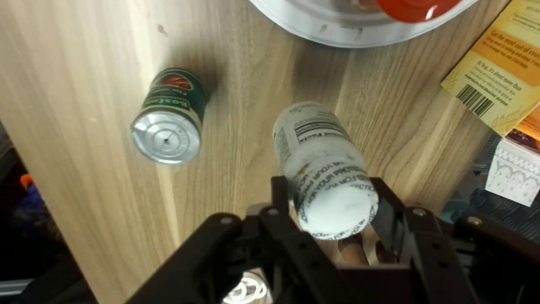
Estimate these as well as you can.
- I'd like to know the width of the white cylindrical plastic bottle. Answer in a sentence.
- It's about 4.2 cm across.
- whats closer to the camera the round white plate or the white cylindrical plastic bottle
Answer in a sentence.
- That would be the white cylindrical plastic bottle.
